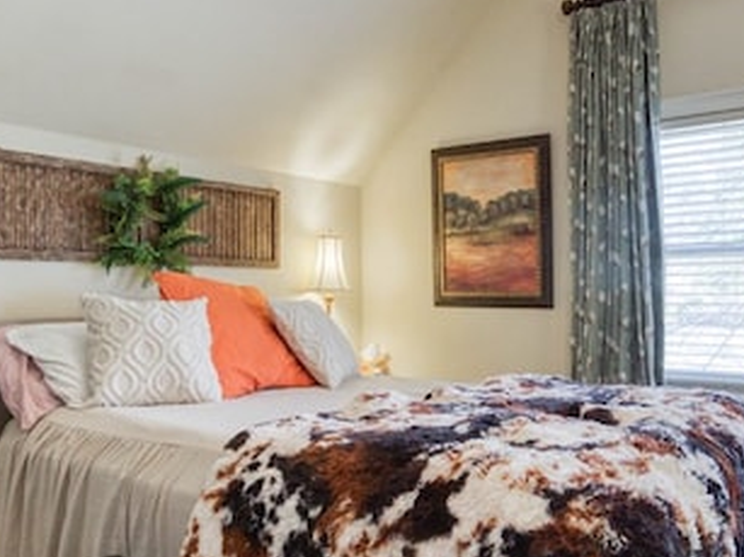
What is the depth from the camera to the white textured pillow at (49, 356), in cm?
243.9
